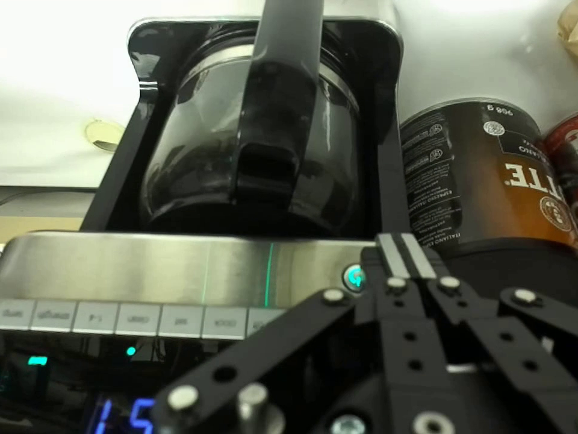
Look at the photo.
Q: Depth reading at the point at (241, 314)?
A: 17.1 cm.
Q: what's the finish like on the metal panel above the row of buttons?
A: it's a shiny, brushed silver with thin green light streaks on it.
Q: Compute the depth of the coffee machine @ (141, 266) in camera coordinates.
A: 19.0 cm.
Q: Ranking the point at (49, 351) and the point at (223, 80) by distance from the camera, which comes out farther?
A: The point at (223, 80).
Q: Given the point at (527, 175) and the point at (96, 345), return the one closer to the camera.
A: The point at (96, 345).
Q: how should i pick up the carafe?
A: hold it by the handle and lift gently, since the glass can break and may be hot.
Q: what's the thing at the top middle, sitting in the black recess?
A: a glass pot with a dark handle
